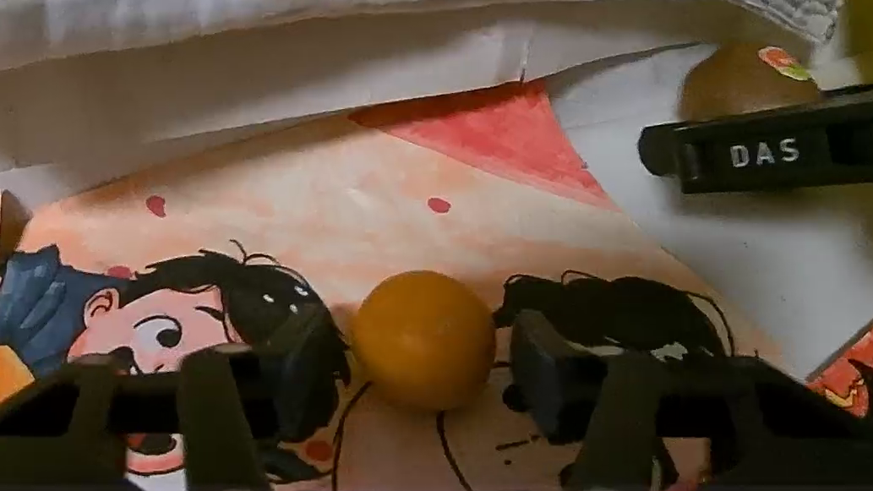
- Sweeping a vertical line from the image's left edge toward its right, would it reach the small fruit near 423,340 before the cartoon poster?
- no
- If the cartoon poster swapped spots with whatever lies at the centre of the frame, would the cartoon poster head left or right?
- right
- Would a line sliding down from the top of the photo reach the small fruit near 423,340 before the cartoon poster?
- no
